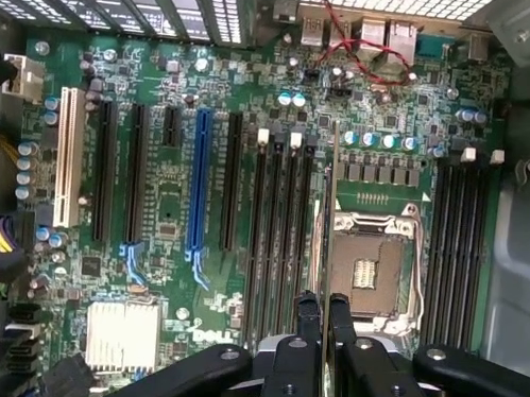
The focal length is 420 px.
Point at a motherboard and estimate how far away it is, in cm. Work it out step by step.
Location: (184, 167)
Endpoints: (254, 347), (255, 50)
Span in pixels = sqrt((255 - 254)^2 + (347 - 50)^2) = 297 px
Physical span ≈ 19.9 cm
Depth = focal length * physical span / span in pixels = 420 * 19.9 / 297 = 28.1 cm
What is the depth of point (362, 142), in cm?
28.4
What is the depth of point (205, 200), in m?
0.277
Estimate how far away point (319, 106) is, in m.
0.281
